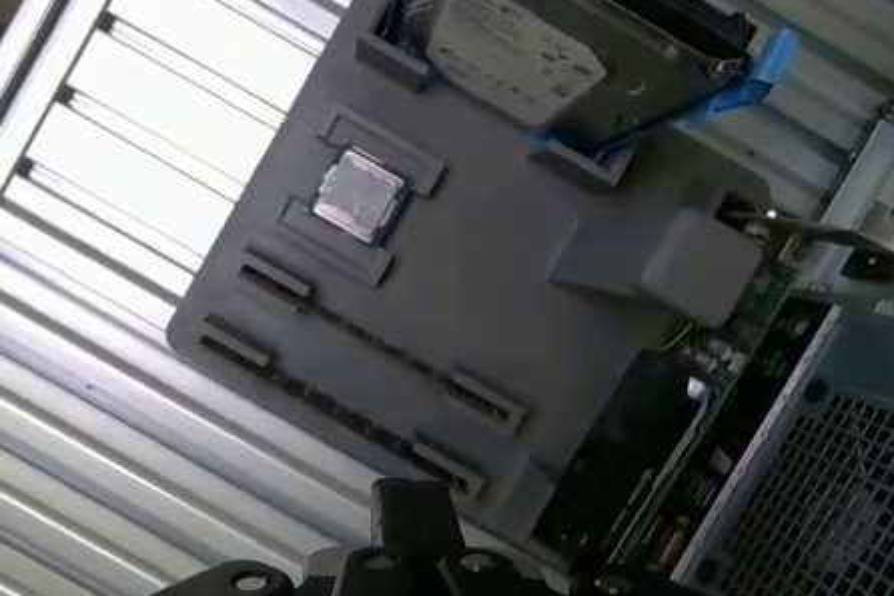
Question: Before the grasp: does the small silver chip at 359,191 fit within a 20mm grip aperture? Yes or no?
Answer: no

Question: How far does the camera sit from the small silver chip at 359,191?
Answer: around 35.6cm

